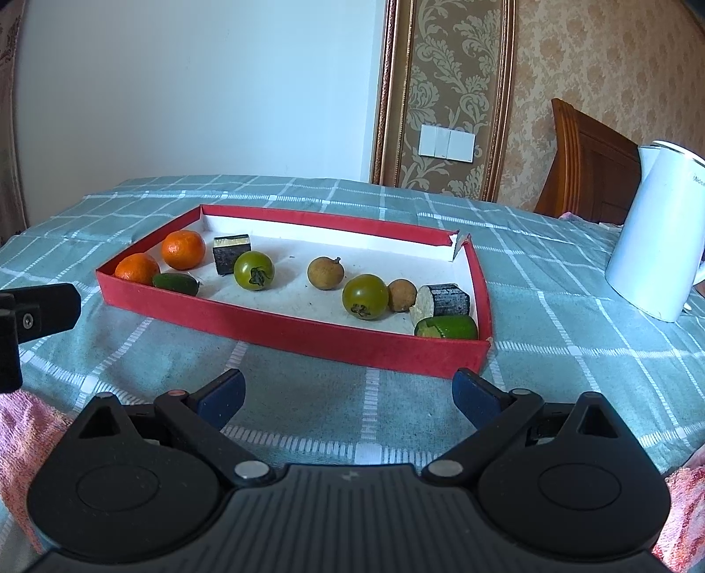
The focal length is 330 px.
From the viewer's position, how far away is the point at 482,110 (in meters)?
0.794

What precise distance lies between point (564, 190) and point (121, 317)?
1.152 m

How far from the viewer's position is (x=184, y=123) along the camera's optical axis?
75.6cm

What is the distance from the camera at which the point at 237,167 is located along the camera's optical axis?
2.810 ft

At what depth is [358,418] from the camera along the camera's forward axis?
175mm

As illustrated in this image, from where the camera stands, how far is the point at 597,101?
0.849m

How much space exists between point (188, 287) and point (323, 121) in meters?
0.759

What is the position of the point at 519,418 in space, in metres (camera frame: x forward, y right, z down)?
(0.071, 0.043, 0.032)

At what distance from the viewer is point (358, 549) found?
3.7 centimetres

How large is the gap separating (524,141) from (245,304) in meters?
1.069

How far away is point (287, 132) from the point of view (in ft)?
2.724

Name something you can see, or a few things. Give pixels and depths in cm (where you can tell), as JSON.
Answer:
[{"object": "dark eggplant chunk", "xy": [231, 254], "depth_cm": 27.6}, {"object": "white electric kettle", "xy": [656, 234]}, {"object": "shallow red tray", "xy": [291, 333], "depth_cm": 20.1}, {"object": "wooden headboard", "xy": [590, 162], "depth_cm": 86.7}]

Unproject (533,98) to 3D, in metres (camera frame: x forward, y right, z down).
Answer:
(0.831, 0.612, -0.653)

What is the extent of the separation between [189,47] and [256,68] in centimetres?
21.6

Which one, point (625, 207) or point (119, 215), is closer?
point (119, 215)

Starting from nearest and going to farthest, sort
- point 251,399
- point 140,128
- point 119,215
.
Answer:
point 251,399, point 119,215, point 140,128

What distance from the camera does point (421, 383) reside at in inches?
7.96

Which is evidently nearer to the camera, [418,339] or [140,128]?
[418,339]
